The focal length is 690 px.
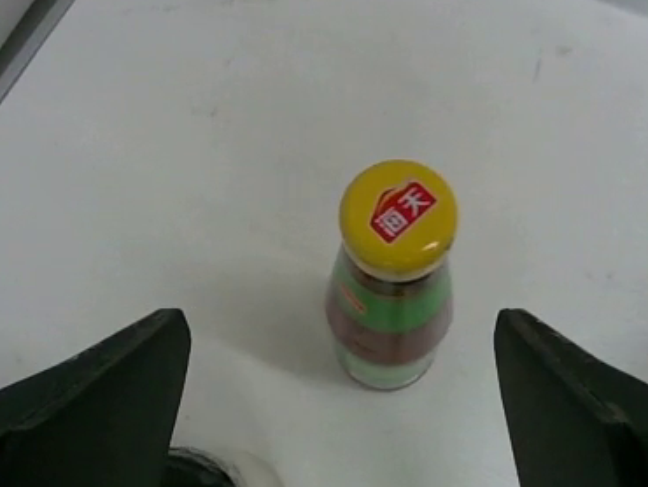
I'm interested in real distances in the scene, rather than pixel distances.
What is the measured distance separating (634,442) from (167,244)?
343 mm

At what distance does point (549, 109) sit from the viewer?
405 mm

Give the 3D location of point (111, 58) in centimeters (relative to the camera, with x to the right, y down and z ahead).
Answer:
(-13.4, -11.6, 43.7)

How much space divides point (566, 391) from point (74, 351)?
0.332m

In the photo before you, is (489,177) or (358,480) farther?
(489,177)

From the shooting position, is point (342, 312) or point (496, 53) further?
point (496, 53)

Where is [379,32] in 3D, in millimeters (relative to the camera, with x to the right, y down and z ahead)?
(35, -133, 431)

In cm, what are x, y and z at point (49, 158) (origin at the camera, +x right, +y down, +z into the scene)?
(-16.4, -5.1, 41.7)

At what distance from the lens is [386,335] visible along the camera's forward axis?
0.792 feet

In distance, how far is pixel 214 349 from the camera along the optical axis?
1.220 ft

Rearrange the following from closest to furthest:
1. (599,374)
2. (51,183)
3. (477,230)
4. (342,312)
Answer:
(599,374) → (342,312) → (477,230) → (51,183)

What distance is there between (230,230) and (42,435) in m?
0.310

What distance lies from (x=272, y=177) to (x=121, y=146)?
0.310ft

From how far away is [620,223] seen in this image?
1.242 ft

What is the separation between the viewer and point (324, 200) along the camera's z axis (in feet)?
1.298

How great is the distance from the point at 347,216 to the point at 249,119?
9.52 inches

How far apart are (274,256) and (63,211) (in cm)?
12.7

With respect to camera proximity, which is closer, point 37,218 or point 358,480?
point 358,480

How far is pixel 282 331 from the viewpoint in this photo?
0.372m

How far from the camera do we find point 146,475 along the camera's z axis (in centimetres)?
12.4

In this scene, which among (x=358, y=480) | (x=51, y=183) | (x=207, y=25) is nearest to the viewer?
(x=358, y=480)

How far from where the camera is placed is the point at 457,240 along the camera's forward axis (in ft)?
1.254

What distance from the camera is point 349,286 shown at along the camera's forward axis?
0.729 feet
